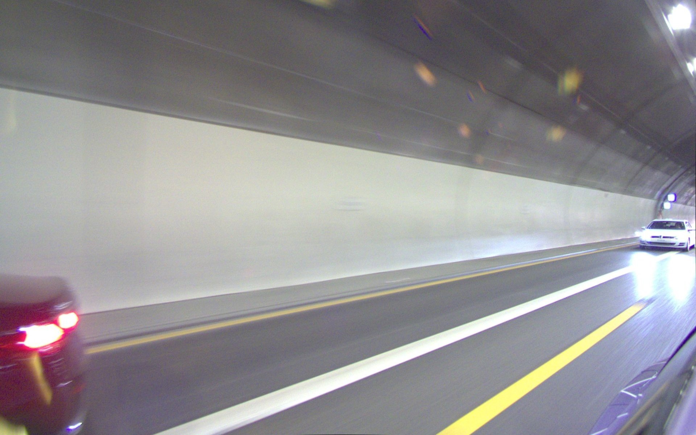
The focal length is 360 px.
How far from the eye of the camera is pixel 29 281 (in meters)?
4.89

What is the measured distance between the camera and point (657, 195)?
30881 mm

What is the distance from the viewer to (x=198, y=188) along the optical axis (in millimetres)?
6494

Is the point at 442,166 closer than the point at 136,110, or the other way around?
the point at 136,110

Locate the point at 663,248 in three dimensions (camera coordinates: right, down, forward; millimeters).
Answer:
(15175, 1585, 17047)

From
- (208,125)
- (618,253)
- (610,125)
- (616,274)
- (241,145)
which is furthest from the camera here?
(610,125)

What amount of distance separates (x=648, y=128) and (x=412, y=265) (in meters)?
17.8

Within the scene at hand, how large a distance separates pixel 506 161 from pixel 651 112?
9981mm

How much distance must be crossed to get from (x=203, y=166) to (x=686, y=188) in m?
49.7

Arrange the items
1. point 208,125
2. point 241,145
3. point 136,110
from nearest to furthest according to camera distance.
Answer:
point 136,110 → point 208,125 → point 241,145

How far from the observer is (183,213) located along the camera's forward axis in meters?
6.34

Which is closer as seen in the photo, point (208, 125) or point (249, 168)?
point (208, 125)

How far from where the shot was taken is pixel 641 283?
8045 mm

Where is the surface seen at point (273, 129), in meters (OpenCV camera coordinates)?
(-1.39, -1.61, 7.17)

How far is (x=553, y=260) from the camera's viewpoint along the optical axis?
39.1ft

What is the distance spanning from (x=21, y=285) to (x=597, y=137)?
796 inches

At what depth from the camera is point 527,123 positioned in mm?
12536

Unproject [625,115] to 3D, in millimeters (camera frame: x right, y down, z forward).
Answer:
(12789, -4265, 16291)

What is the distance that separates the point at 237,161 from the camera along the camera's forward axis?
22.5 ft

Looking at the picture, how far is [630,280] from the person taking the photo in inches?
333

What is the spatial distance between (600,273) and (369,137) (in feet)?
22.7

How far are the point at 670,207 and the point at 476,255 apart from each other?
3766 centimetres

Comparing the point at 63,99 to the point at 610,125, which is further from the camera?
the point at 610,125
